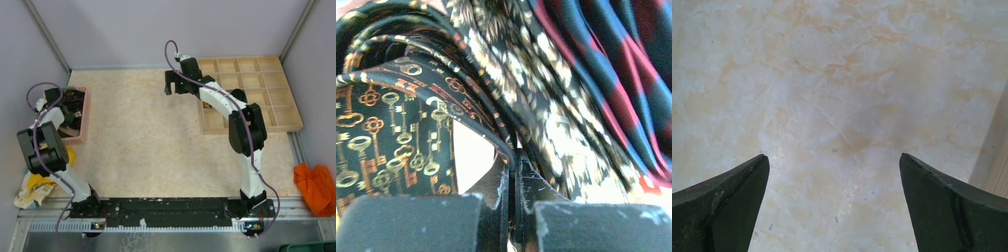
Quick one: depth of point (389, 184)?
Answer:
15.2 cm
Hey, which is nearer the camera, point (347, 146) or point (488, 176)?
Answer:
point (488, 176)
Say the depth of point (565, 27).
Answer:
11.0 cm
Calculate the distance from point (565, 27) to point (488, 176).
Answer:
8.0 cm
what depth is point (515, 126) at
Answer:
12.3 cm
